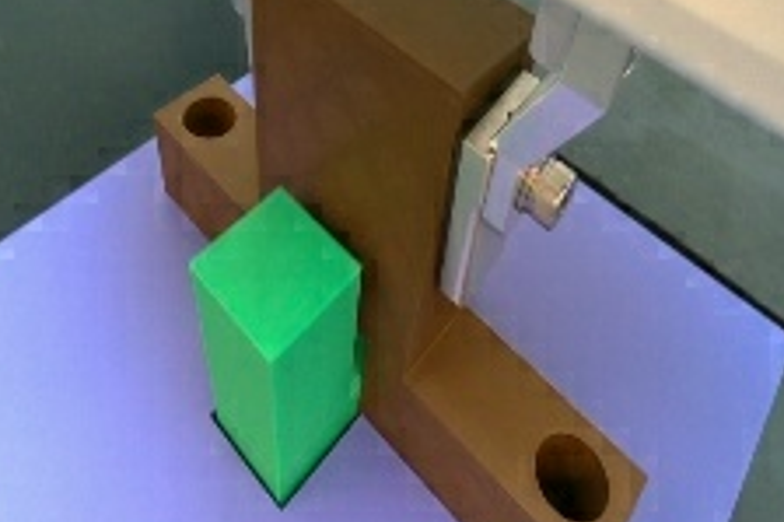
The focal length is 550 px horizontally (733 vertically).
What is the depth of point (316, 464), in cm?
16.4
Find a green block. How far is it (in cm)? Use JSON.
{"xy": [278, 296], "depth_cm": 12.8}
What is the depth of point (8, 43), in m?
0.251
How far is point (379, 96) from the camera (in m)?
0.112
